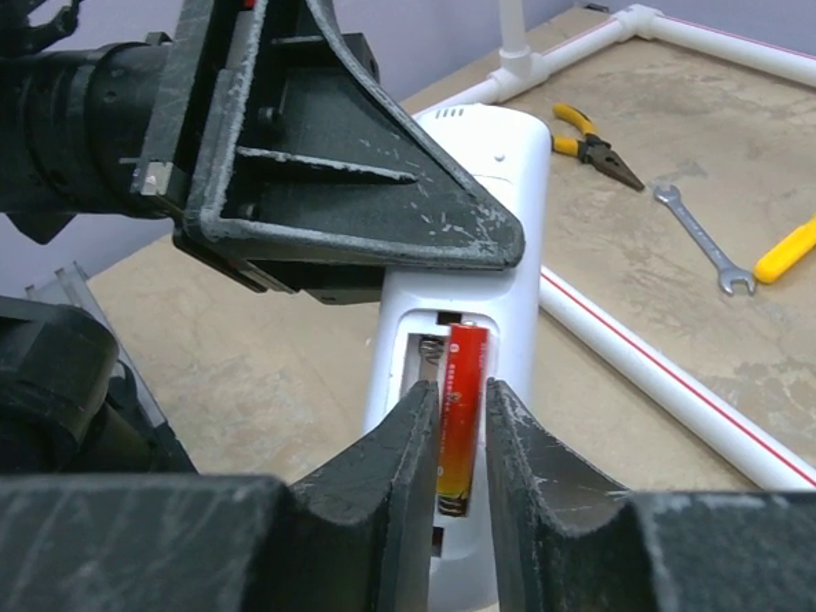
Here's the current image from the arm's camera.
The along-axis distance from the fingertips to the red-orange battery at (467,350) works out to 0.3 inches.
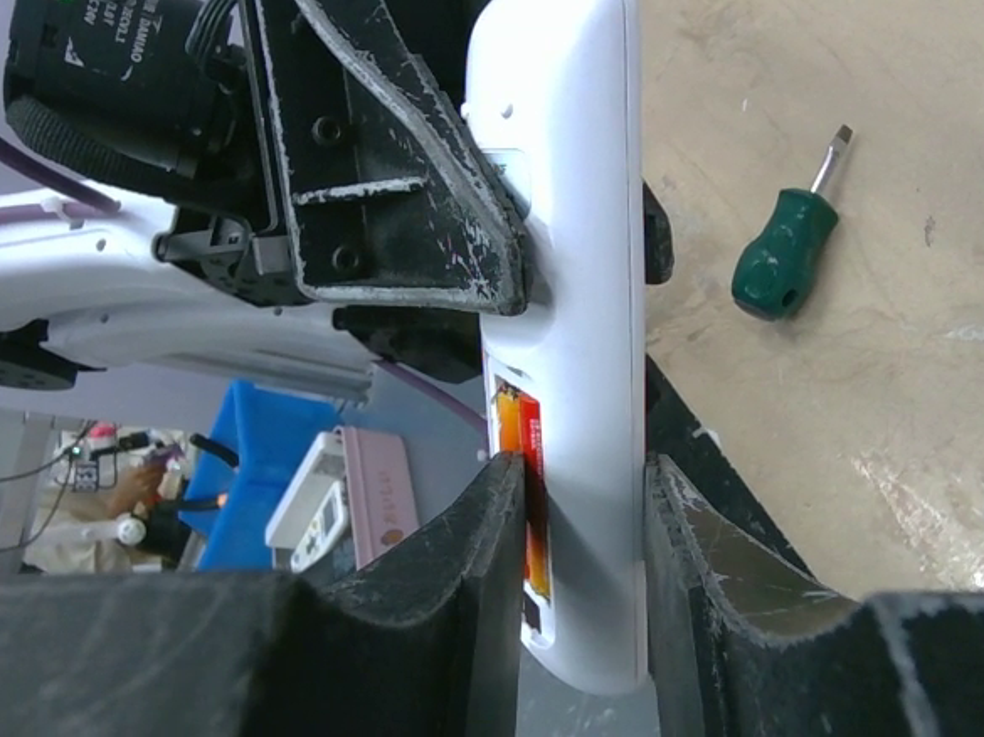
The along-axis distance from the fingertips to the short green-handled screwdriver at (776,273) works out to 6.5 inches.
